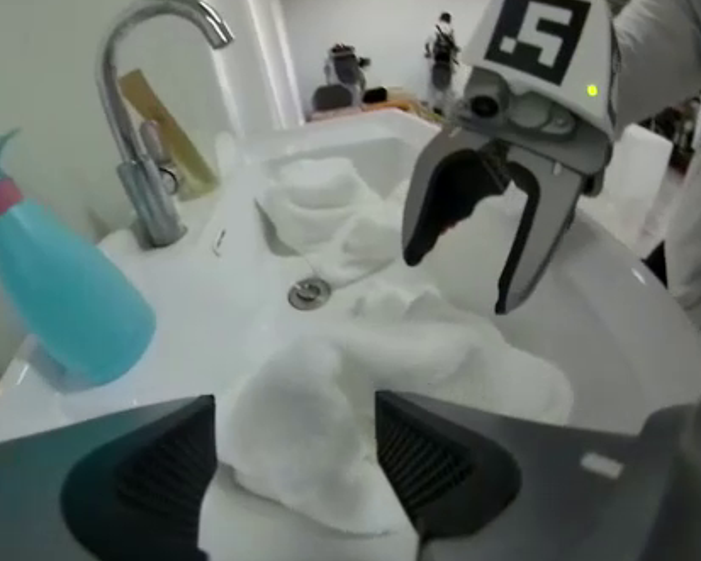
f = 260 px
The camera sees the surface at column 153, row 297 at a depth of 7.5in.
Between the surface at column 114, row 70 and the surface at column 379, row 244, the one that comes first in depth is the surface at column 114, row 70.
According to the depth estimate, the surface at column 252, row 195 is 16.2in from the camera.
